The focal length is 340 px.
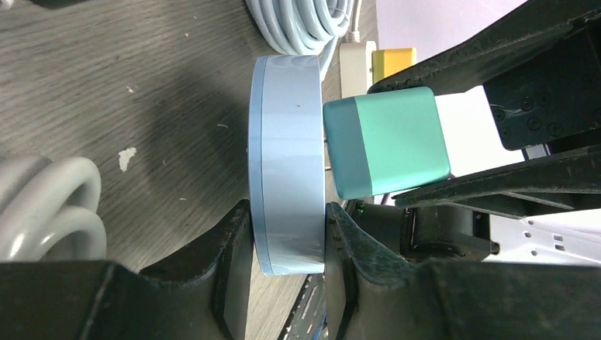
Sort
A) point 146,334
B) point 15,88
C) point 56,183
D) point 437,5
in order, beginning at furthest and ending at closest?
point 437,5 > point 15,88 > point 56,183 > point 146,334

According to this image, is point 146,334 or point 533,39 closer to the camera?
point 146,334

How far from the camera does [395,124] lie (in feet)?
0.436

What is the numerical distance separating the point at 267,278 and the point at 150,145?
141 mm

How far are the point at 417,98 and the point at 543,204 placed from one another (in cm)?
8.5

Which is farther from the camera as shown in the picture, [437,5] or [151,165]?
[437,5]

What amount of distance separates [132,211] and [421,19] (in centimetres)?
56.3

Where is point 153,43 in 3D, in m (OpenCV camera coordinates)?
(-0.063, -0.054, 0.140)

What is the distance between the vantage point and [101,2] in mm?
118

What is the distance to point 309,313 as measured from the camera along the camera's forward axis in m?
0.320

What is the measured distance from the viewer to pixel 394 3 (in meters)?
0.552

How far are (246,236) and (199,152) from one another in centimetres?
7.3

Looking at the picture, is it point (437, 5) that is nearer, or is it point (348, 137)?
point (348, 137)

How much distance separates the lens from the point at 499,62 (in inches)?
5.63

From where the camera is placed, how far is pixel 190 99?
0.533 feet

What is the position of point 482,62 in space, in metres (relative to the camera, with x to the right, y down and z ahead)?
(0.075, -0.044, 0.138)

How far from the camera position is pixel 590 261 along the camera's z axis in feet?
1.106

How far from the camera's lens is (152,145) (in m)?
0.143

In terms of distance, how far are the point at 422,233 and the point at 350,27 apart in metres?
0.244

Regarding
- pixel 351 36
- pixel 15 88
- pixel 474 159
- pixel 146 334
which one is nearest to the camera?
pixel 146 334

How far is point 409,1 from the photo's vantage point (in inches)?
21.39

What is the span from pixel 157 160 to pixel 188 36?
6.2 cm

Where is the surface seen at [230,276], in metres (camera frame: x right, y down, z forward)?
(-0.017, 0.026, 0.082)
